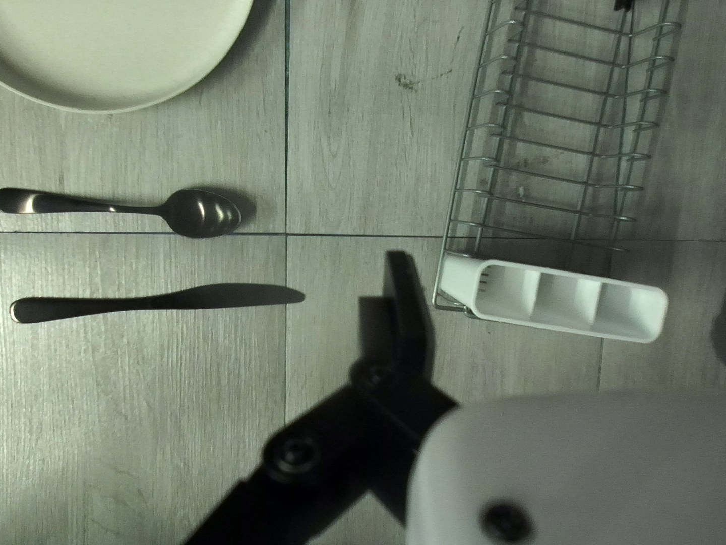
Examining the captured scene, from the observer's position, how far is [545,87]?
487 mm

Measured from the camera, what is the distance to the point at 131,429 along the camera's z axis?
0.470 meters

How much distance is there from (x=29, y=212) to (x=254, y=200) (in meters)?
0.179

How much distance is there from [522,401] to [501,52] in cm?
45.6

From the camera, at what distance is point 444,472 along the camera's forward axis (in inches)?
2.92

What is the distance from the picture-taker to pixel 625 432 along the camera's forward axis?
7.7 centimetres

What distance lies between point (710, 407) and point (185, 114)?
434mm

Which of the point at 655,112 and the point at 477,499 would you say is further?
the point at 655,112

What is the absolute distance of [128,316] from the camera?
1.491 feet

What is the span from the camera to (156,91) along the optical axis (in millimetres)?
432

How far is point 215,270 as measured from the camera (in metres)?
0.461

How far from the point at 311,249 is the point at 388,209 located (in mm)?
77

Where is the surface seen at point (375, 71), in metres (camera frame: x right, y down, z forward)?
(0.011, -0.170, 0.460)

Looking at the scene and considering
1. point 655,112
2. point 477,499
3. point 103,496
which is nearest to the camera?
point 477,499

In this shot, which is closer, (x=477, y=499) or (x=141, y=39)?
(x=477, y=499)

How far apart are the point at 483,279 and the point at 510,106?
170 millimetres

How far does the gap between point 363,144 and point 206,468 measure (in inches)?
12.61

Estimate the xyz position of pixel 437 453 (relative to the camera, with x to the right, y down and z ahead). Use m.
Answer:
(0.010, 0.026, 0.077)

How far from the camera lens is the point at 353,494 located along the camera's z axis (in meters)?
0.107

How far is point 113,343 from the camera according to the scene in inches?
17.94

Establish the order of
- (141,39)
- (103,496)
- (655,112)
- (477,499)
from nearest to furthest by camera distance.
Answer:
1. (477,499)
2. (141,39)
3. (103,496)
4. (655,112)

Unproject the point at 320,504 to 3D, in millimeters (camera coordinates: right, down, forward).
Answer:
(-8, 42, 98)

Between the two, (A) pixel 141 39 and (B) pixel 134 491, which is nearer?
(A) pixel 141 39
